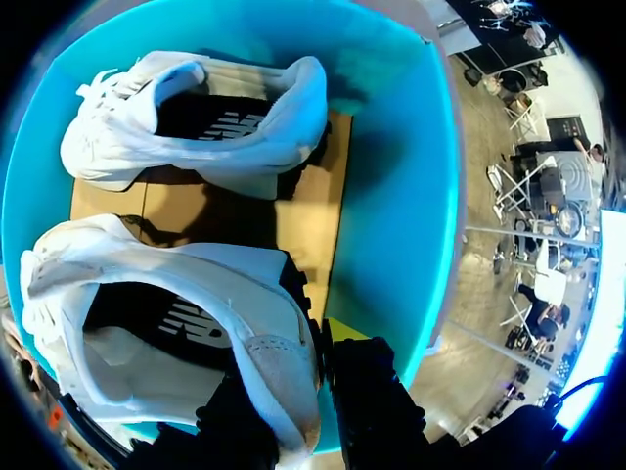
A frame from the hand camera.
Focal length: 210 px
Is the spot at (x=343, y=108) out past 0.1 meters from the camera? yes
Camera distance of the spot at (x=476, y=174) (metres)? Just the number. 1.346
Which would the camera see as farther away: the spot at (x=475, y=182) or the spot at (x=281, y=352)? spot at (x=475, y=182)
Hey, which is nearer the camera, the spot at (x=245, y=147) or the spot at (x=462, y=382)? spot at (x=245, y=147)
How far from the camera would you say the spot at (x=267, y=124) is (metres)? Just the number. 0.087
